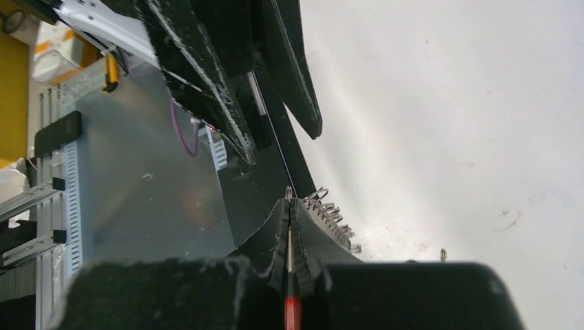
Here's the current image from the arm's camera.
The camera sees the surface at (271,194) at a depth of 51.4 centimeters.
The surface at (211,160) lies at roughly 57.4 centimeters from the camera.
The estimated distance from the surface at (211,108) to the surface at (271,194) is 35.3 centimeters.
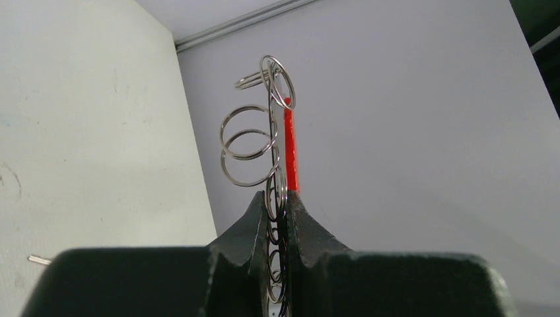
The camera sees the surface at (473,189) at a depth of 70.3 centimeters.
The surface at (53,18) lies at roughly 45.0 centimeters from the camera.
The estimated distance from the surface at (53,18) to the surface at (442,180) is 86.2 centimeters.
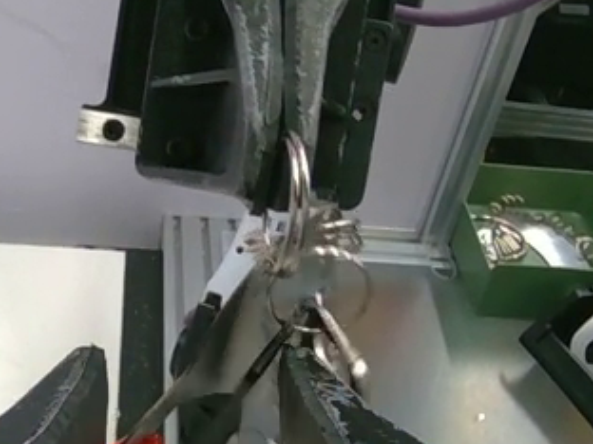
The camera sees the surface at (97,228) at a depth of 88.0 centimeters.
The surface at (71,63) lies at roughly 76.9 centimeters from the camera.
The estimated distance from the surface at (542,240) to the surface at (71,63) is 55.2 centimeters.
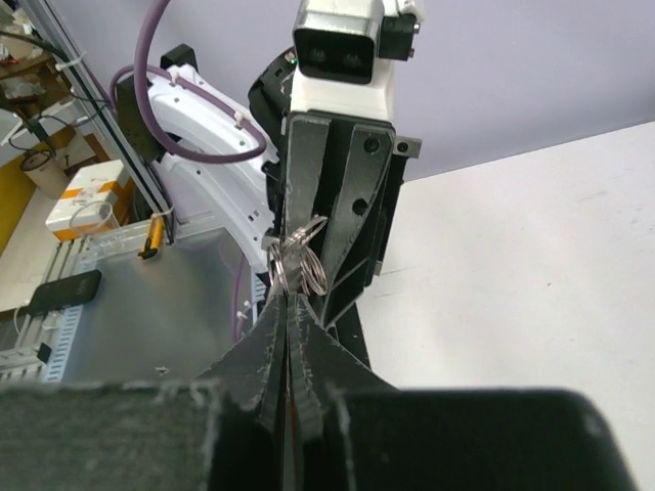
The camera sees the surface at (480,67) at a depth of 77.4 centimeters.
The surface at (483,281) lies at roughly 67.0 centimeters from the camera.
The estimated distance from the surface at (415,350) to the surface at (480,67) is 49.5 centimeters.
